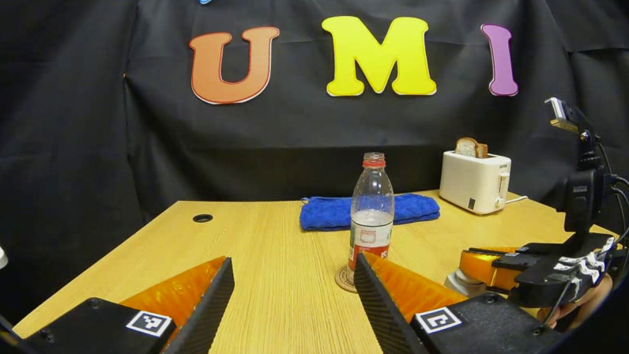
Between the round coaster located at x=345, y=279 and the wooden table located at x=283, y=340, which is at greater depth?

It's the round coaster.

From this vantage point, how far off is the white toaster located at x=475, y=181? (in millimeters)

It's 536 millimeters away.

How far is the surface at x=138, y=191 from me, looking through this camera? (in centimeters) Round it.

I'd say 67 centimeters.

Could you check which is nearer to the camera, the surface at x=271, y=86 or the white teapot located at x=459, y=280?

That's the white teapot located at x=459, y=280.

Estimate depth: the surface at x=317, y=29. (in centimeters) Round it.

It's 63 centimeters away.

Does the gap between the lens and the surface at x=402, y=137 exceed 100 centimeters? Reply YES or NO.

NO

